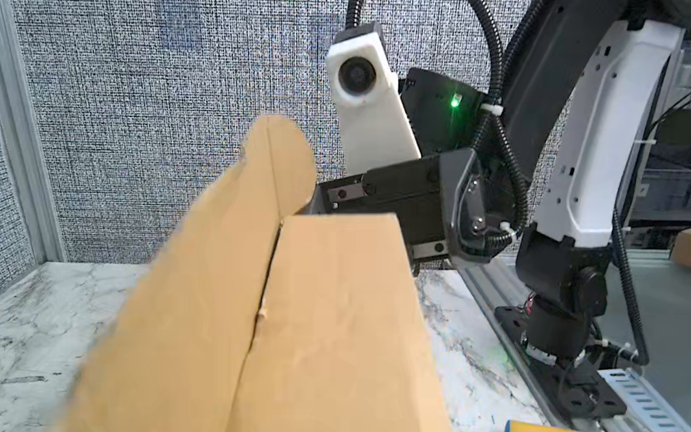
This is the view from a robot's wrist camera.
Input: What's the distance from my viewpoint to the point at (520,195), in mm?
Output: I'd say 376 mm.
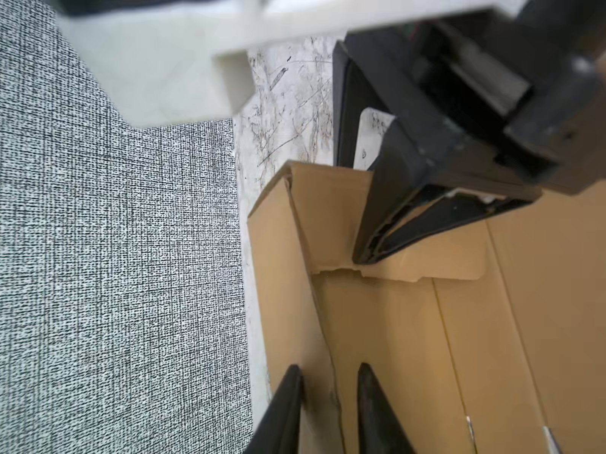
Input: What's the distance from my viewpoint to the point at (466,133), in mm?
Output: I'd say 57 mm.
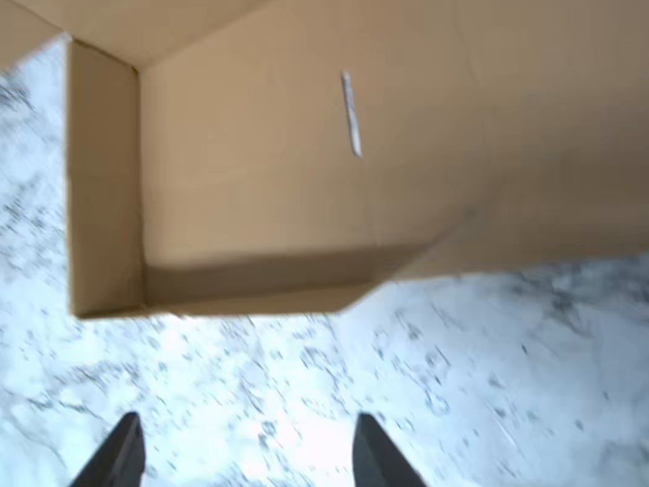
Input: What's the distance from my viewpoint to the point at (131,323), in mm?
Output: I'd say 251 mm.
